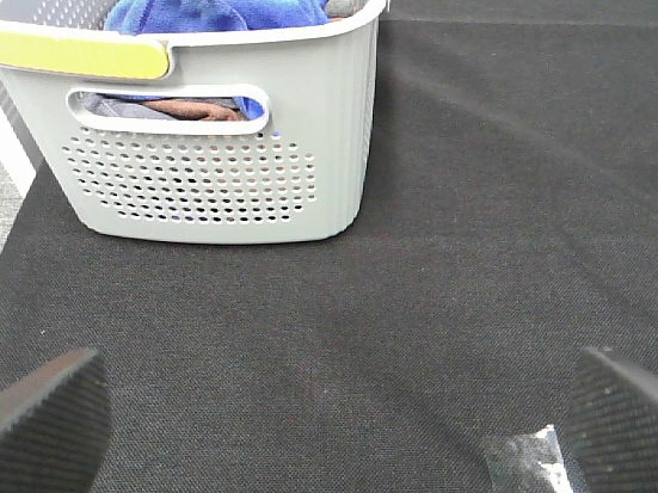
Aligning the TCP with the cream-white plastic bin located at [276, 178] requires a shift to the left.
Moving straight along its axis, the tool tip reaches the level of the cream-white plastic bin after 29 cm.
